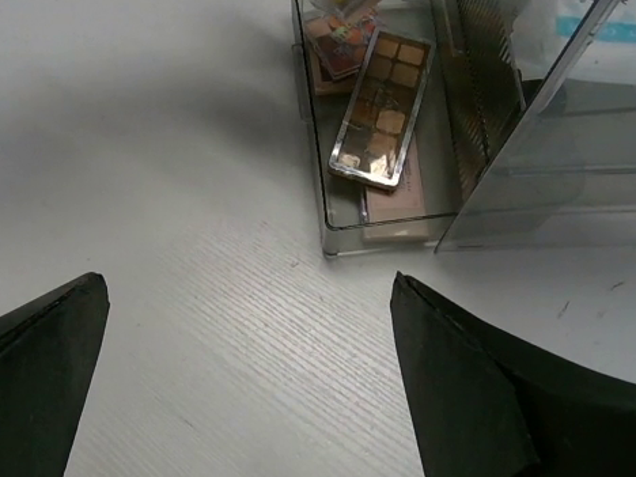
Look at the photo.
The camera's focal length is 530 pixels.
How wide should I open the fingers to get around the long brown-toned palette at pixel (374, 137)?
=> 50 mm
